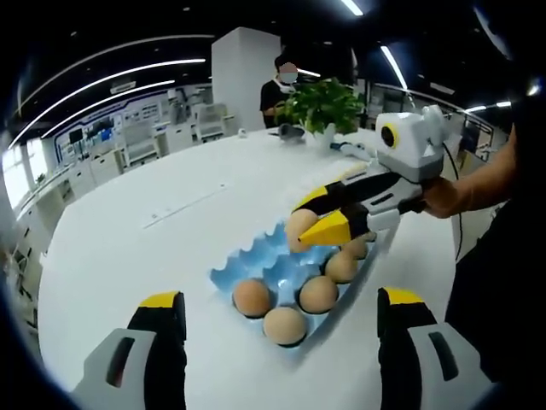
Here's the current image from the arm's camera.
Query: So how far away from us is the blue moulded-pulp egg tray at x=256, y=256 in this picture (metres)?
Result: 0.251 metres
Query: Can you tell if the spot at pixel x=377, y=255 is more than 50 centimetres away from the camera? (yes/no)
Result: no
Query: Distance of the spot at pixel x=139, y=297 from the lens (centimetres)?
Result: 19.0 centimetres
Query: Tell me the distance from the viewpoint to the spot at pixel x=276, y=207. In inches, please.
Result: 15.3 inches
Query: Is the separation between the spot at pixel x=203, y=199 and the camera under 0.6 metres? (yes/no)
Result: yes
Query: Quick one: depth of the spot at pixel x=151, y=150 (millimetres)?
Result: 1834 millimetres
